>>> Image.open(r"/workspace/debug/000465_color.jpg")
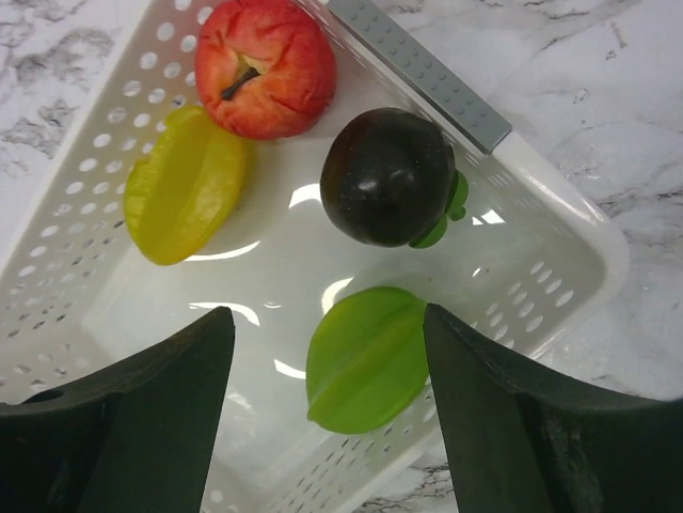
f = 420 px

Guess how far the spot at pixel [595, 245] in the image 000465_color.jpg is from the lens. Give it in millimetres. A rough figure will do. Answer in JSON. {"estimate_mm": 144}
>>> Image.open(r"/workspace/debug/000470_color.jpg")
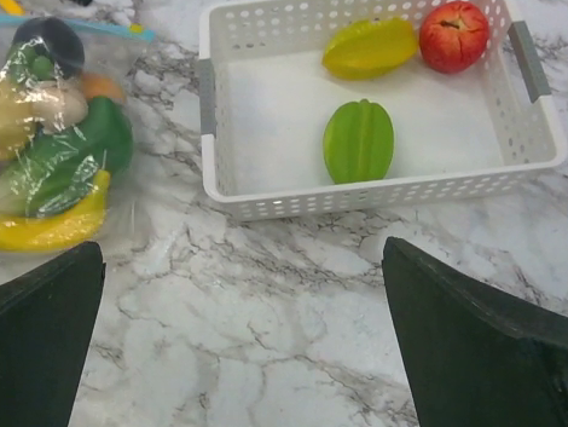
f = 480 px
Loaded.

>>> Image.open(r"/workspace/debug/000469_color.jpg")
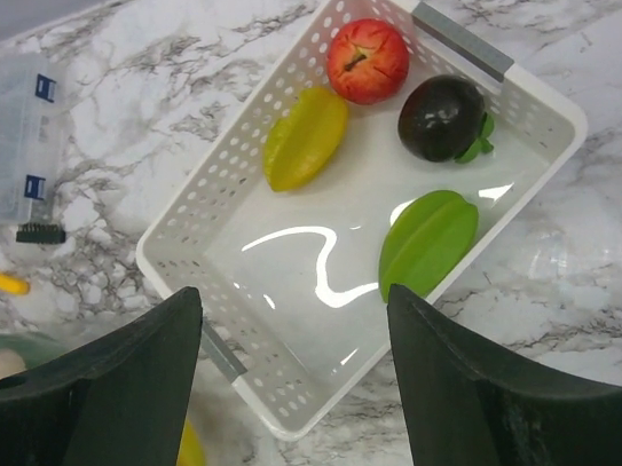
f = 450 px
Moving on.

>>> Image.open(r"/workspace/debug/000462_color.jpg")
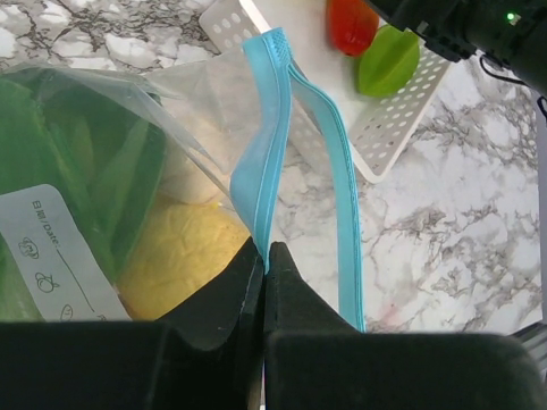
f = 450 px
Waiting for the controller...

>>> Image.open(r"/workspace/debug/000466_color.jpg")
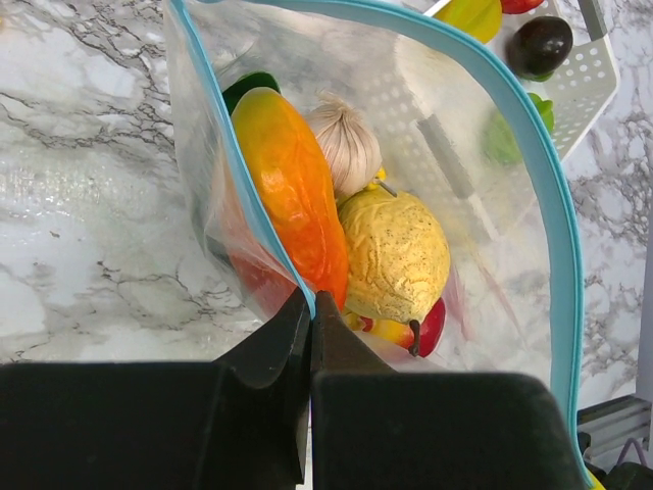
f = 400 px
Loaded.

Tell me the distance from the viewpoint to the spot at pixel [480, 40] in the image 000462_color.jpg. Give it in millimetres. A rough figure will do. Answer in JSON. {"estimate_mm": 326}
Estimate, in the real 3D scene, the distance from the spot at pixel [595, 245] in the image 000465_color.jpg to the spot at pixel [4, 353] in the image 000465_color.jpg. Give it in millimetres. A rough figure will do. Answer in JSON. {"estimate_mm": 309}
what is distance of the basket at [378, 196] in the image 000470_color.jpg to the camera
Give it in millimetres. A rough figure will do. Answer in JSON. {"estimate_mm": 421}
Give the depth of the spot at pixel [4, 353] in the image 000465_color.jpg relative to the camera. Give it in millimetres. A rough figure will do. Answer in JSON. {"estimate_mm": 243}
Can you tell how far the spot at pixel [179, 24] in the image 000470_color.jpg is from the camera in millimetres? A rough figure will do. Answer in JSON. {"estimate_mm": 549}
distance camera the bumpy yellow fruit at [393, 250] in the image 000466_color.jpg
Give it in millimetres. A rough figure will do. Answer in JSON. {"estimate_mm": 201}
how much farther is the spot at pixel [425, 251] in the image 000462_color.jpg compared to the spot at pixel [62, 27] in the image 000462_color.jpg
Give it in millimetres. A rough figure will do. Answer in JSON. {"estimate_mm": 258}
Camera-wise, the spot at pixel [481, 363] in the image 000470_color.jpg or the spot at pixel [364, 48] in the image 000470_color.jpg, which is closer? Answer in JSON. {"estimate": "spot at pixel [481, 363] in the image 000470_color.jpg"}
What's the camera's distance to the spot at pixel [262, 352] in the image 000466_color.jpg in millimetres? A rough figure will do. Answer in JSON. {"estimate_mm": 86}
